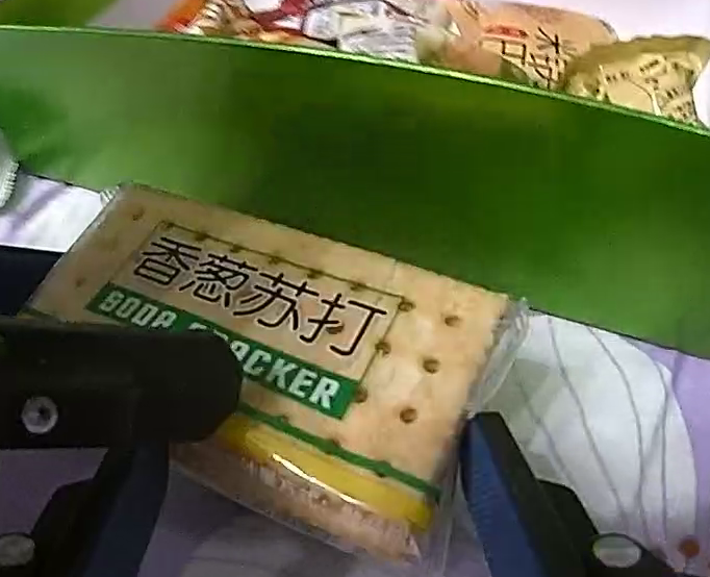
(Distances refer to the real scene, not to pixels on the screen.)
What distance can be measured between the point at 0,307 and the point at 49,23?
0.483 ft

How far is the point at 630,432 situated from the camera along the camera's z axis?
0.492ft

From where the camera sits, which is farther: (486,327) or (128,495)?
(486,327)

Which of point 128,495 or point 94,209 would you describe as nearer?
point 128,495

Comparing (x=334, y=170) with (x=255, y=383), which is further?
(x=334, y=170)

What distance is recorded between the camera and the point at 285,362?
119mm

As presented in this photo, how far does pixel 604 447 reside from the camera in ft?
0.484

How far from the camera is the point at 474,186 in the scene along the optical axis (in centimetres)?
15.4

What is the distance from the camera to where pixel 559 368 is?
16.5 cm

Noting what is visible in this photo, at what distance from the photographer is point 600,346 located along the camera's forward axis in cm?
16.9

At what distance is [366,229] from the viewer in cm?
18.1

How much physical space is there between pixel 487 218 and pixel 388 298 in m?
0.049

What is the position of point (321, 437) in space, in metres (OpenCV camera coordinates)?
(-0.006, 0.026, 0.110)

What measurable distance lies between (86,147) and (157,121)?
0.135ft

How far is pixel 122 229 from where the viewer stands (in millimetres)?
143

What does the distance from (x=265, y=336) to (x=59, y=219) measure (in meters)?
0.134

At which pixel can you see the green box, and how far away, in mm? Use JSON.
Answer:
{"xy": [422, 200], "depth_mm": 165}

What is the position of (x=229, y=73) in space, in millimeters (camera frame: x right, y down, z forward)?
(-32, -56, 157)
